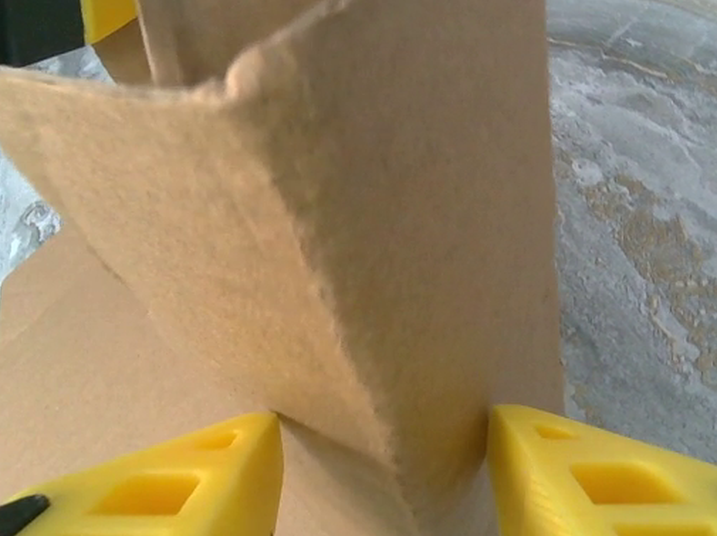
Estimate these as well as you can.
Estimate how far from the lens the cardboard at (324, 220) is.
approximately 5.5 cm
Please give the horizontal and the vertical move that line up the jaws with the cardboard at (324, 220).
0.6 cm left / 4.9 cm up
